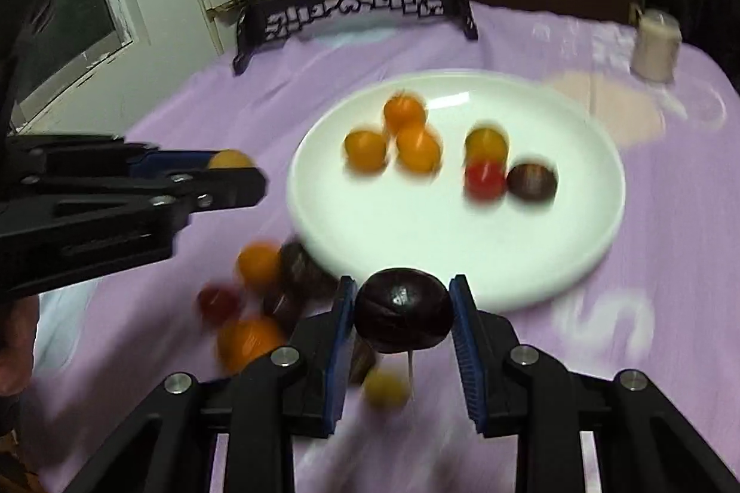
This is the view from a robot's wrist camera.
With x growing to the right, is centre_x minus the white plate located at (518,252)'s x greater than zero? no
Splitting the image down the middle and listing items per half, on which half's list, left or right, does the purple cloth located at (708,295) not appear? left
